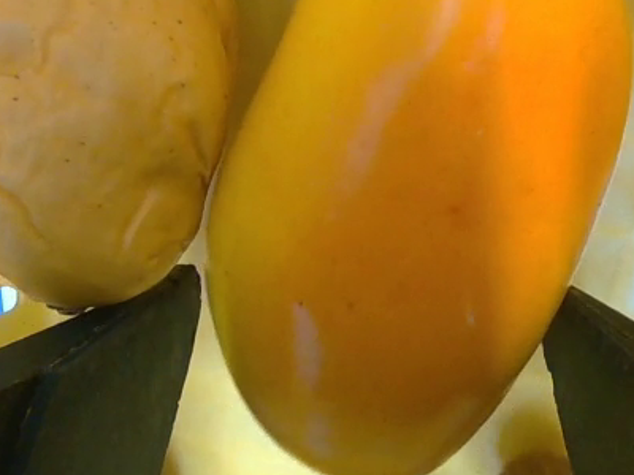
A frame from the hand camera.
**Question:** Of point <557, 374> and the orange mango at <423, 140>, which sits deeper in the scene?
**Answer:** point <557, 374>

**Question:** Measure the orange mango at <423, 140> to point <197, 91>, straight line. Answer in millimetres. Digits only.
**Answer:** 40

**Question:** point <10, 433> or point <197, 91> nearer to camera
**Answer:** point <10, 433>

**Question:** Depth reading at point <118, 103>? Answer in millimetres. Digits only.
**Answer:** 98

**Question:** Give me the range from the camera to point <143, 53>. Answer in millimetres. Digits only.
**Answer:** 99

